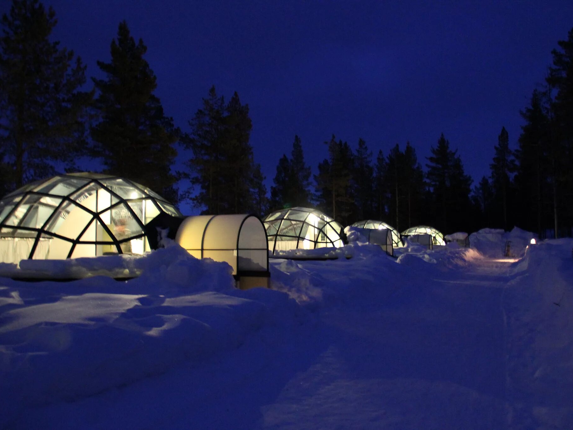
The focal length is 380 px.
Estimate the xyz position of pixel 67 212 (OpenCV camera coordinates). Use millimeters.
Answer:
(-6415, -65, 11450)

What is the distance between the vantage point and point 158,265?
900 cm

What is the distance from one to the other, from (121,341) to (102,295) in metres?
2.47

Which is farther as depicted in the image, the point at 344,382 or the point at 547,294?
the point at 547,294

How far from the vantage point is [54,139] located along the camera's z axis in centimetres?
1898

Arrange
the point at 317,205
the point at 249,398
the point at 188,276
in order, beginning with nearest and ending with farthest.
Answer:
1. the point at 249,398
2. the point at 188,276
3. the point at 317,205

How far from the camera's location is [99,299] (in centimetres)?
597

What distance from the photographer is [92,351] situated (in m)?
3.80

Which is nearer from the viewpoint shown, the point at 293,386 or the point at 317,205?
the point at 293,386

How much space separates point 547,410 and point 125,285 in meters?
7.19

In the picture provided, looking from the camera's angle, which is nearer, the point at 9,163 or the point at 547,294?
the point at 547,294

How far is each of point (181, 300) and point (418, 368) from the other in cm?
387

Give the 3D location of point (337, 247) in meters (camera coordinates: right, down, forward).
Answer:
(2.77, 1.74, 20.40)

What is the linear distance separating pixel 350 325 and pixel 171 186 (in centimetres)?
3026

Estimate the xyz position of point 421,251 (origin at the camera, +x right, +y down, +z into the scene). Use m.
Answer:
(9.92, 2.70, 27.71)

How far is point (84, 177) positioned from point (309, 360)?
10.4 metres

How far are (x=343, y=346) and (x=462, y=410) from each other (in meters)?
2.47

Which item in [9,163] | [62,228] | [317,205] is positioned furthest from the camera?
[317,205]

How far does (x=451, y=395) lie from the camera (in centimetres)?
396

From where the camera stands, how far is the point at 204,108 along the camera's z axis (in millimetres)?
33087

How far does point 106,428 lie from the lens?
126 inches

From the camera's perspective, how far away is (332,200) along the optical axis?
48941 millimetres

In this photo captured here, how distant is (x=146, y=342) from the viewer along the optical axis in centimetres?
430
